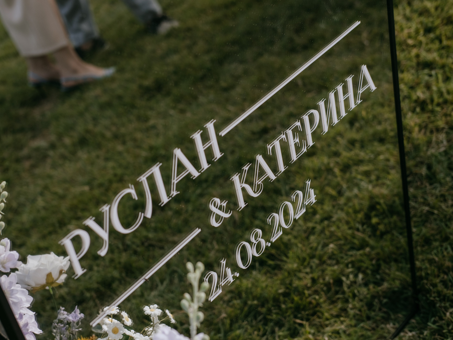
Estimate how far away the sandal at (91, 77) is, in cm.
351.5
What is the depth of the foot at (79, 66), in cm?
349.3
